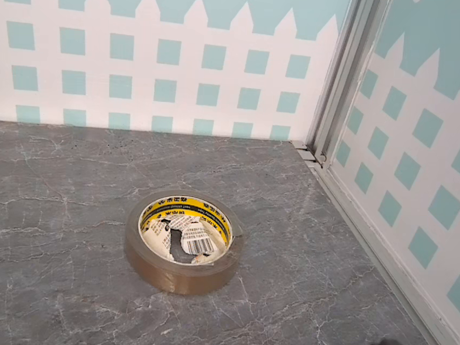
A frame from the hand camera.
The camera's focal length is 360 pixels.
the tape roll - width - 10 cm
